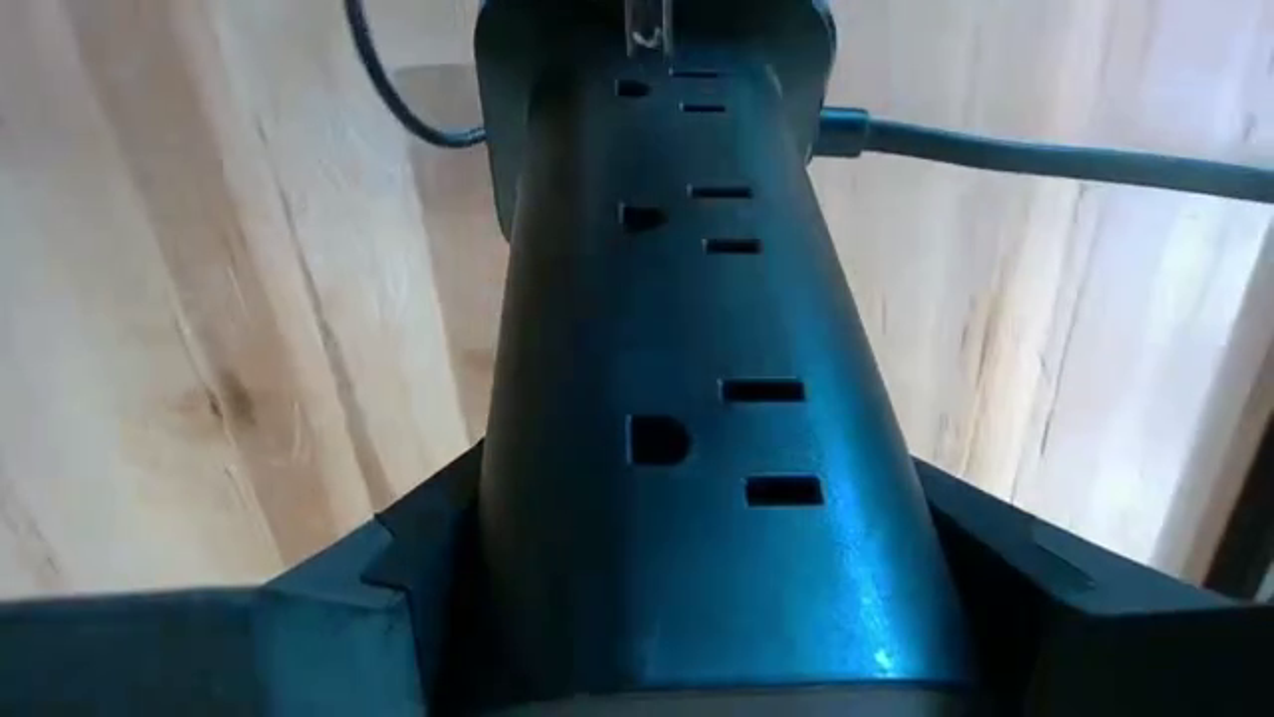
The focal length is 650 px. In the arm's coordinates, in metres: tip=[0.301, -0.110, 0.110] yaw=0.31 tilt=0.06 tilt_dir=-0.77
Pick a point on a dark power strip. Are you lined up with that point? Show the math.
Dark power strip: pixel (685, 399)
Going straight down, the gripper lands at: (660, 274)
Gap right in the picture: about -0.006 m (measured in the arm's xy plane; from this camera angle, the point appears right of the landing spot)
Gap up in the picture: about 0.027 m (measured in the arm's xy plane; from this camera angle, the point appears below the landing spot)
Picture right, in the arm's axes = (cos(yaw), sin(yaw)) = (cos(0.31), sin(0.31)) = (0.952, 0.305)
Picture up, in the arm's axes = (-sin(yaw), cos(yaw)) = (-0.305, 0.952)
Move = gap right * picture right + gap up * picture up = -0.006 * (0.952, 0.305) + 0.027 * (-0.305, 0.952) = (-0.014, 0.024) m
Target = tip + move = (0.301, -0.110) + (-0.014, 0.024) = (0.287, -0.086) m
Distance to move = sqrt((-0.014)^2 + 0.024^2) = 0.028 m
Lined up (within 0.02 m)? 0.028 >= 0.02, so no
